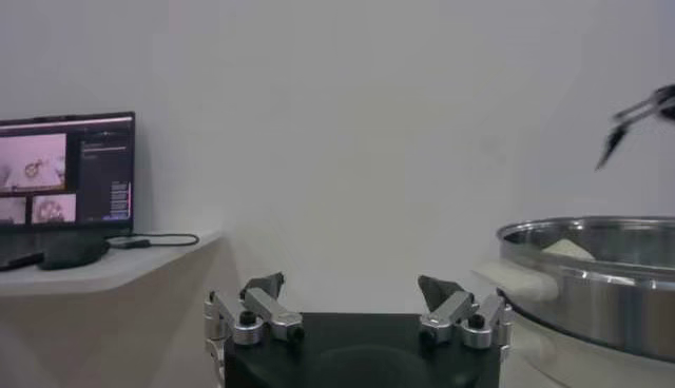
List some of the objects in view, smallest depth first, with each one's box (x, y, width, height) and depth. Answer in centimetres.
- steel steamer pot: [477, 216, 198, 170], 27.4 cm
- black computer mouse: [38, 235, 72, 35], 45.5 cm
- black cable: [105, 233, 95, 17], 55.6 cm
- laptop: [0, 112, 135, 158], 70.6 cm

